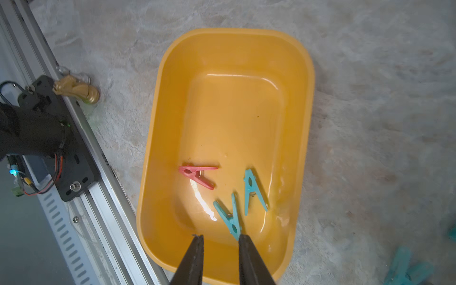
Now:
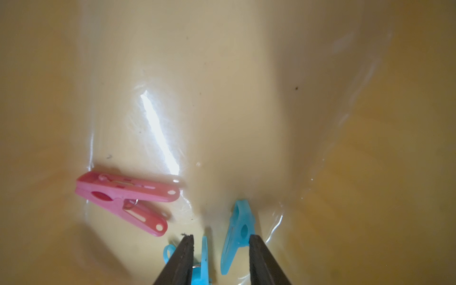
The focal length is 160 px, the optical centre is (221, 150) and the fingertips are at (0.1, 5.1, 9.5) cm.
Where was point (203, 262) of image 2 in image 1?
[233, 209]
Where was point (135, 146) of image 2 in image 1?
[198, 152]
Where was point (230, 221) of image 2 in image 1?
[243, 180]
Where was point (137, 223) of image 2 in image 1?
[202, 183]
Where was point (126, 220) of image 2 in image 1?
[197, 182]
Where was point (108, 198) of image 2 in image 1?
[190, 172]
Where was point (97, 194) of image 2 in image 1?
[185, 170]
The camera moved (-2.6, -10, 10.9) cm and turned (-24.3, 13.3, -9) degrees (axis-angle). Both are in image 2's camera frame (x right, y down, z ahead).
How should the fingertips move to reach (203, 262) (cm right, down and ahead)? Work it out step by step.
Same point in image 1: (233, 209)
Lens distortion: small
With the camera's turn undone = (233, 209) rotated by (24.3, -13.3, 9) degrees = (192, 137)
Parallax in y = 137 - 262 = -125 px
Pixels from centre = 137 - 150 = -13 px
Depth = (focal length × move down - pixels from centre × move ahead) / parallax = (160 × (-10) - (-13) × 10.9) / (-125) = (-1600 - (-141.7)) / (-125) = -1458.3 / (-125) = 11.7 cm
Right of the camera ≈ -1.3 cm
Down from the camera ≈ 7.6 cm
From the fingertips = (right, down, depth) - fingertips = (-1.3, 7.6, 11.7) - (0.1, 5.1, 9.5) = (-1.4, 2.5, 2.2) cm
Between the fingers? no
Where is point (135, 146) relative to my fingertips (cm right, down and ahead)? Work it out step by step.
Same point in image 1: (198, 152)
Lens distortion: small
With the camera's turn undone = (198, 152) rotated by (24.3, -13.3, 9) degrees = (159, 70)
Parallax in y = 70 - 146 = -76 px
Pixels from centre = 70 - 150 = -80 px
Depth = (focal length × move down - pixels from centre × move ahead) / parallax = (160 × (-10) - (-80) × 10.9) / (-76) = (-1600 - (-872)) / (-76) = -728 / (-76) = 9.6 cm
Right of the camera = (x - centre x) × depth / focal length = (135 - 221) × 9.6 / 160 = -5.2 cm
Down from the camera = (y - centre y) × depth / focal length = (146 - 150) × 9.6 / 160 = -0.2 cm
From the fingertips = (right, down, depth) - fingertips = (-5.2, -0.2, 9.6) - (0.1, 5.1, 9.5) = (-5.3, -5.3, 0.1) cm
Between the fingers? no
